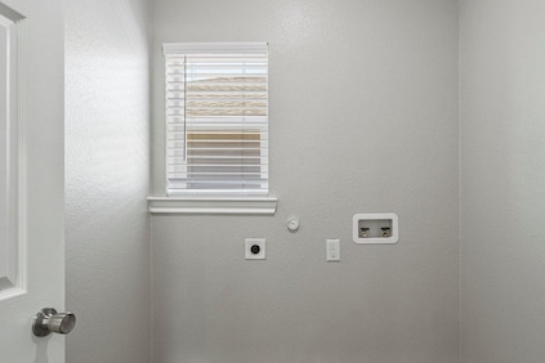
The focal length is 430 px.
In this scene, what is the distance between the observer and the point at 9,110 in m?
0.86

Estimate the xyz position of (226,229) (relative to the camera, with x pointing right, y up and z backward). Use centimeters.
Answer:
(-25, -26, -233)

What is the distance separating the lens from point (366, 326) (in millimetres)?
2238

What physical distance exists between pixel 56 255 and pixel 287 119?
5.05 feet

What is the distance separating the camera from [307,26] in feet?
7.63

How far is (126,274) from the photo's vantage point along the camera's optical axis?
205 centimetres

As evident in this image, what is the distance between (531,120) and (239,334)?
1736mm

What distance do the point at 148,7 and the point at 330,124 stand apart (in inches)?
45.5

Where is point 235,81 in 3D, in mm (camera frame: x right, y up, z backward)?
(-197, 541, -2370)

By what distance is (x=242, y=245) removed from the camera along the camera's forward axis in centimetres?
231

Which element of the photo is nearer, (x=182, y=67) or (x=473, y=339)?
(x=473, y=339)

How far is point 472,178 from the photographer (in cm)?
208

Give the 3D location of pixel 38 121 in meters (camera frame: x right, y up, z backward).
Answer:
(-0.48, 0.12, -0.93)

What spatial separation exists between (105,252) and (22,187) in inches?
40.1

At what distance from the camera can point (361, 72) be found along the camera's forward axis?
2294mm

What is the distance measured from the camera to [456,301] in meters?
2.21

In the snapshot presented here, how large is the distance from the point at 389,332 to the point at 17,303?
187 cm

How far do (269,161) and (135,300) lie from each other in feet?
3.23

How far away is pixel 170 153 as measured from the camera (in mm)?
2379
